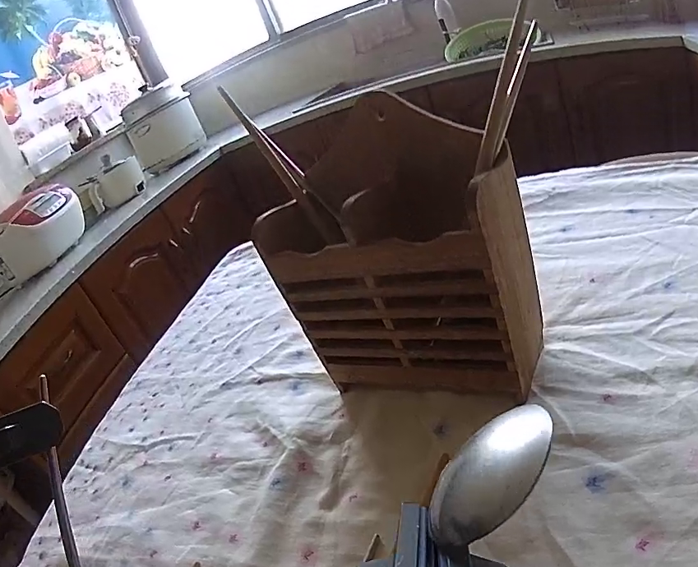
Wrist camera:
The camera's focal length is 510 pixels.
Operator: Let me know the depth of pixel (199, 352). (in mm)
Robot: about 511 millimetres
Operator: Which one is deeper in the image, pixel (375, 539) or pixel (667, 28)?
Robot: pixel (667, 28)
Operator: What's the depth to pixel (383, 309), in mm?
Robot: about 295 millimetres
Operator: Tell me the distance from the viewpoint to pixel (288, 380). (in mm)
Robot: about 402 millimetres
Operator: 250 millimetres: is pixel (389, 363) farther than that from the camera?
Robot: yep
